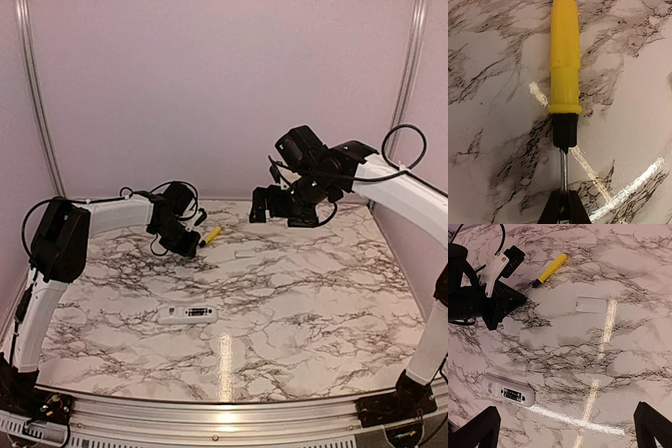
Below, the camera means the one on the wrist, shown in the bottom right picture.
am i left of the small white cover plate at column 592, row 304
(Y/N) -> Y.
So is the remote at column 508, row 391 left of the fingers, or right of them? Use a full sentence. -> Aligning the TCP with the remote at column 508, row 391 requires a shift to the left.
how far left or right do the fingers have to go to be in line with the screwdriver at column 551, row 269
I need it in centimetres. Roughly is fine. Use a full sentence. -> The left-right offset of the screwdriver at column 551, row 269 with respect to the end effector is 3 centimetres left.
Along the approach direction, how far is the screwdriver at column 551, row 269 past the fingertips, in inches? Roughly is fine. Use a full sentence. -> To be level with the screwdriver at column 551, row 269, the gripper must still advance 12 inches.
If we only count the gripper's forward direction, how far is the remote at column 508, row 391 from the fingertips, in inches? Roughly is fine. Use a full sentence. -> The along-axis distance from the fingertips to the remote at column 508, row 391 works out to 7 inches.
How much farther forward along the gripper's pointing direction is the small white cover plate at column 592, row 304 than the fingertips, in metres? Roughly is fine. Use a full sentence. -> The small white cover plate at column 592, row 304 lies ahead of the gripper tips, along the gripper axis, by 0.24 metres.
